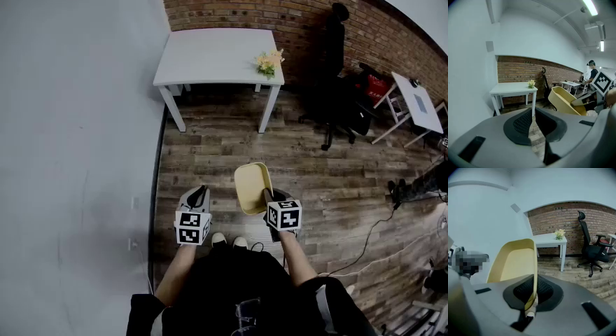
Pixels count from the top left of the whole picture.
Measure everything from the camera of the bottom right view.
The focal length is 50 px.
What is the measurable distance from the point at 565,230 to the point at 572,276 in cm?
106.2

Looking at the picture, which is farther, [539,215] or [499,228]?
[539,215]

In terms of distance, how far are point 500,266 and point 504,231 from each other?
0.925 m

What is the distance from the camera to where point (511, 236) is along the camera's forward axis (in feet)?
3.248

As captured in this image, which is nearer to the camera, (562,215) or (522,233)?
(562,215)

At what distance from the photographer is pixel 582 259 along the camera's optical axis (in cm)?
100.1

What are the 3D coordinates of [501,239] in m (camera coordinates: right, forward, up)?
(-0.554, 0.812, 0.229)

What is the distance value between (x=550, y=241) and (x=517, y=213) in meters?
1.059

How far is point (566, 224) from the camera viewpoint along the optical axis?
89.4cm

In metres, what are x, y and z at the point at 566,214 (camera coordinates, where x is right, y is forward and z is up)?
(0.739, 0.779, 0.844)

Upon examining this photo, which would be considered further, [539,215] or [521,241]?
[539,215]

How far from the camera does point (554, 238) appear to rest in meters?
0.776

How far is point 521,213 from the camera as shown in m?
1.004

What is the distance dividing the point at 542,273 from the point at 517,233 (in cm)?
111.6

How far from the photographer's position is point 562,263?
85.0cm

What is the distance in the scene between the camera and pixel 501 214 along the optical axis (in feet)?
2.453

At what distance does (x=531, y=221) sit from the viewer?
4.000 feet
